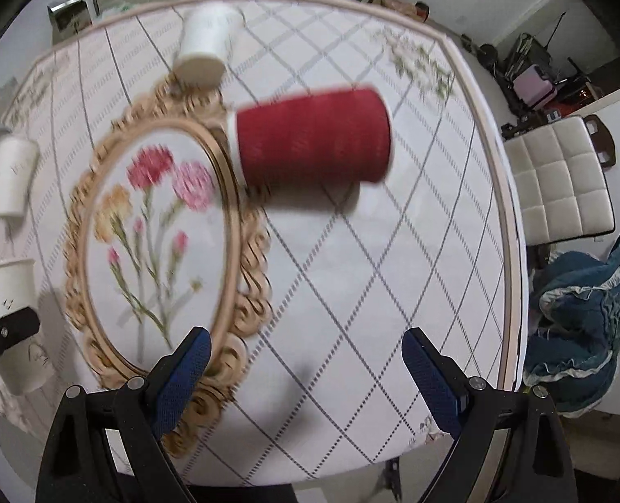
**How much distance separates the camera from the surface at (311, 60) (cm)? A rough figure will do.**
24 centimeters

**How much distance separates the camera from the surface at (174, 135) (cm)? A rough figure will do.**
20 centimeters

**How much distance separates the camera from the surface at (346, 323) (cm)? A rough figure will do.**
21 centimeters

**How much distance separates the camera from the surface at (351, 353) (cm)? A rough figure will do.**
21 centimeters

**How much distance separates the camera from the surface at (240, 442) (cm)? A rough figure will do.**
18 centimeters

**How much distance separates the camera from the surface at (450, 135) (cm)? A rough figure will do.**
27 centimeters

